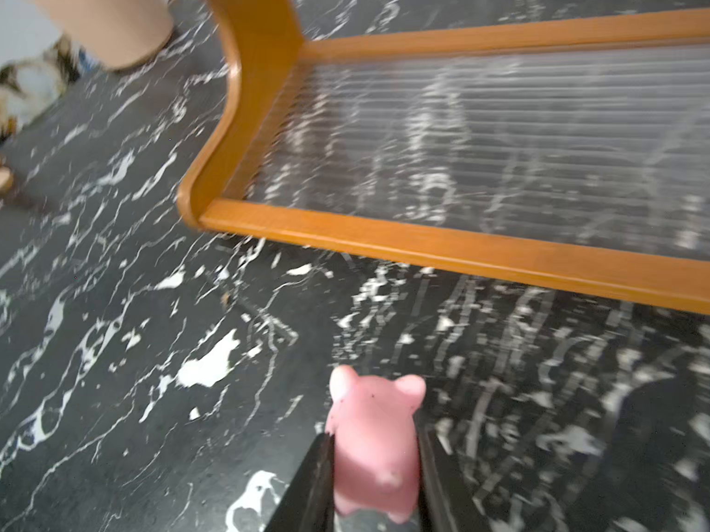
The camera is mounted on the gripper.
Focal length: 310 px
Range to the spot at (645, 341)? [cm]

about 12.9 cm

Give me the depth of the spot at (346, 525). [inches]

about 5.2 in

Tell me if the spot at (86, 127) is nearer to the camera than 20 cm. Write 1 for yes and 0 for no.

0

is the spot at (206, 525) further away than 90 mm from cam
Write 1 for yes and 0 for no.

1

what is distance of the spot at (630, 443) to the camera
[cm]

about 11.6 cm

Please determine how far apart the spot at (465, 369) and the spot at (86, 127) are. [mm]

about 437 mm

